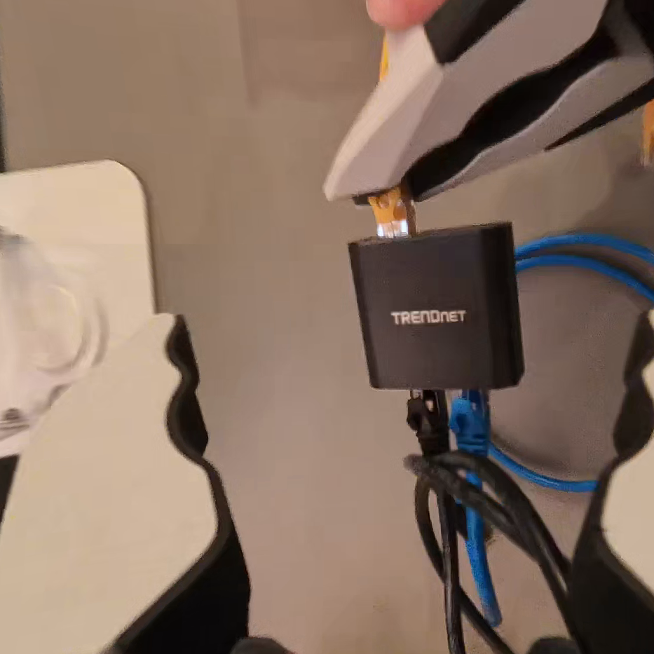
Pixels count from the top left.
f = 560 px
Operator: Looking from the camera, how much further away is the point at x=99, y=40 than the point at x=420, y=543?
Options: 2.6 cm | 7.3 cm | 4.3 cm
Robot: 7.3 cm
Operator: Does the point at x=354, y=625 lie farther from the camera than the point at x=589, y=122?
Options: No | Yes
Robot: Yes
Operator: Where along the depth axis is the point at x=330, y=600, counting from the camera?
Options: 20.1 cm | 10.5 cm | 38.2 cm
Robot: 38.2 cm
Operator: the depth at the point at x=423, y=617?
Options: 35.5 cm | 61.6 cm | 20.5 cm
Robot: 35.5 cm
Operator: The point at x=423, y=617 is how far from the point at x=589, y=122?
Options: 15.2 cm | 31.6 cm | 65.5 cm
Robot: 31.6 cm
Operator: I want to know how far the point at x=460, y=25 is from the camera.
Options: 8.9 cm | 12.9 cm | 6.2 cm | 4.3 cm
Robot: 12.9 cm
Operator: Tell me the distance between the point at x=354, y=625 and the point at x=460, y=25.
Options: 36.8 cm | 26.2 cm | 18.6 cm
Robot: 36.8 cm
